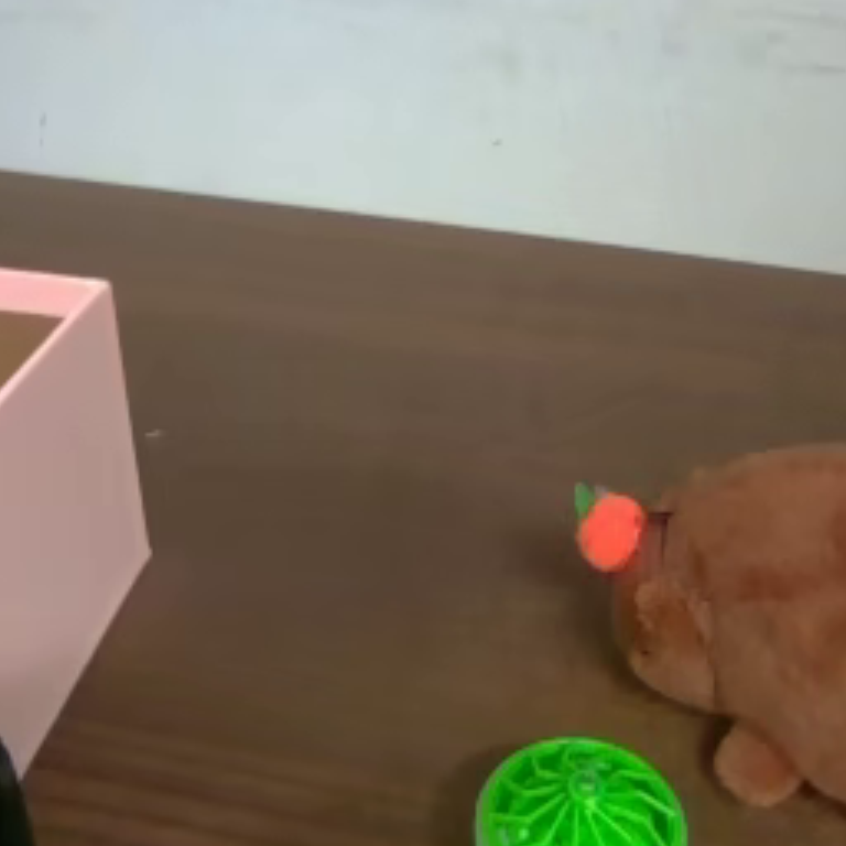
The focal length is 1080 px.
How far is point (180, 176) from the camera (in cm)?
63.8
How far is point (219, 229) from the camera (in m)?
0.599
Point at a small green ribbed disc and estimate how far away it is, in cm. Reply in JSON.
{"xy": [579, 824], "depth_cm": 25.6}
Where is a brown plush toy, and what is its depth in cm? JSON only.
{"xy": [814, 573], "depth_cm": 27.8}
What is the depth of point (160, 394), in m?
0.451
